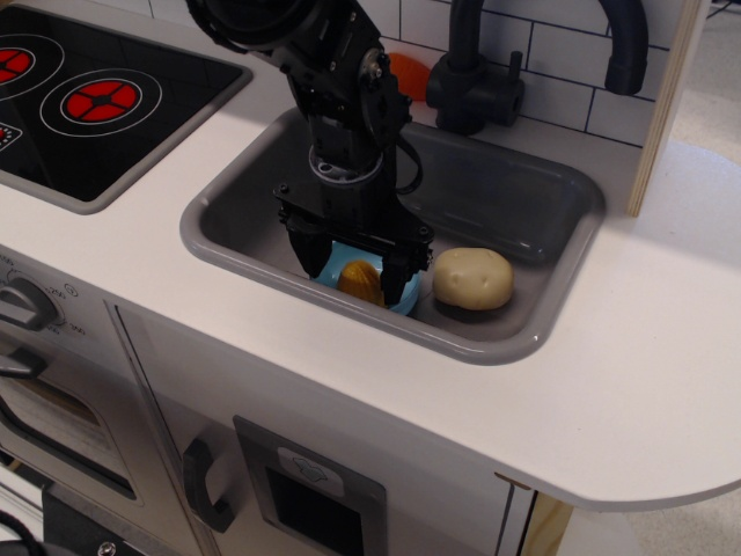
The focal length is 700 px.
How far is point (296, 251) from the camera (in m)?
0.454
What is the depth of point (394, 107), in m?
0.360
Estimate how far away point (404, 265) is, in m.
0.416
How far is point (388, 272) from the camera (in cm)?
42.7
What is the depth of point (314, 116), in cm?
35.7
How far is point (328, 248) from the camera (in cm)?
47.8
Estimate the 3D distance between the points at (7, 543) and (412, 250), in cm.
25.1
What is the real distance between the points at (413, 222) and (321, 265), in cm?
9.0
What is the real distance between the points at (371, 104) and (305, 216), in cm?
11.7
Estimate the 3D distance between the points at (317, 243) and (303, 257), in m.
0.013
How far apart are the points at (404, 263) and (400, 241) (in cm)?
1.4
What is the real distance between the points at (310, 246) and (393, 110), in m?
0.120
